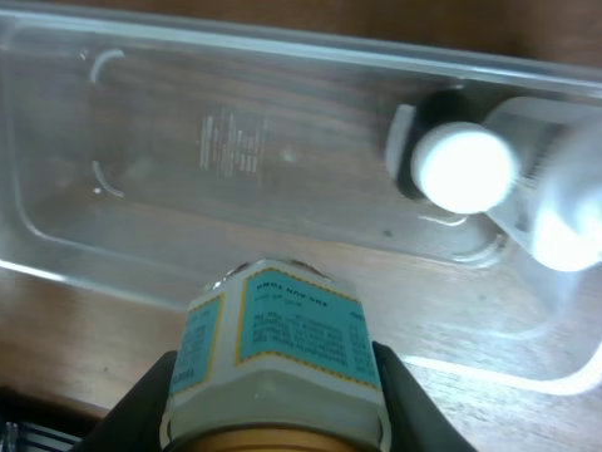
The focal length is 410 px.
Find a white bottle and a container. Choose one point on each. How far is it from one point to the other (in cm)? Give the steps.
White bottle: pixel (577, 211), depth ≈ 14.4 cm
Container: pixel (276, 369), depth ≈ 6.9 cm
Gap in the image plane ≈ 11.6 cm
Depth gap = 14.4 - 6.9 = 7.5 cm
Total distance = √(gap in the image plane² + depth gap²) = √(11.6² + 7.5²) = 13.8 cm
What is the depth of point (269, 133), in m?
0.268
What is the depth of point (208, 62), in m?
0.260
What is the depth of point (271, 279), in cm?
8.5
